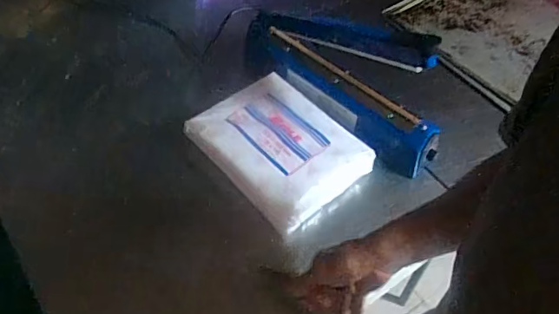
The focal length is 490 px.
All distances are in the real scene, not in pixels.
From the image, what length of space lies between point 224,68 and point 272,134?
0.366m

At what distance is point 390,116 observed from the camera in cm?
79.8

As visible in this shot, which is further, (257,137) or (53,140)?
(53,140)

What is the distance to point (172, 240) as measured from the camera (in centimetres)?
91.2

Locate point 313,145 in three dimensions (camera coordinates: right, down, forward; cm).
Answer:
(5.4, -1.8, 77.6)

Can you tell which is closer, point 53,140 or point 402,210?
point 402,210

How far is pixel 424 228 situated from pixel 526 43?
2.284 ft

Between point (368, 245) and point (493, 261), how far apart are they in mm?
132

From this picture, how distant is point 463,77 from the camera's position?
960mm

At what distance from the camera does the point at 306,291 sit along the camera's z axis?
1.951 ft

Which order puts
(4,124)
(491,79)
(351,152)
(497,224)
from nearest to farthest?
(497,224)
(351,152)
(491,79)
(4,124)

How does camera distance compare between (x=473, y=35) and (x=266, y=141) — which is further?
(x=473, y=35)

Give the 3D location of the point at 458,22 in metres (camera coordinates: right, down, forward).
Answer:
(0.390, -0.292, 1.069)

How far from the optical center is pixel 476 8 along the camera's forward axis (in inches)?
44.05

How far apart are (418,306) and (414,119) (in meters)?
0.816

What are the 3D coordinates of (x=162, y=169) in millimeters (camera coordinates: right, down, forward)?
(-260, 28, 1096)

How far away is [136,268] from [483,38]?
33.10 inches

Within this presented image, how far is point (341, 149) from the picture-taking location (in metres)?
0.773

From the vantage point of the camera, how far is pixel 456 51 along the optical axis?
1.004 m

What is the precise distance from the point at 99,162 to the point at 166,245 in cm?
36.8

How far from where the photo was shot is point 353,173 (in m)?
0.773

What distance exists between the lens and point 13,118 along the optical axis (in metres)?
1.064

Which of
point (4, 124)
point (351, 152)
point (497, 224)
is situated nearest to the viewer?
point (497, 224)
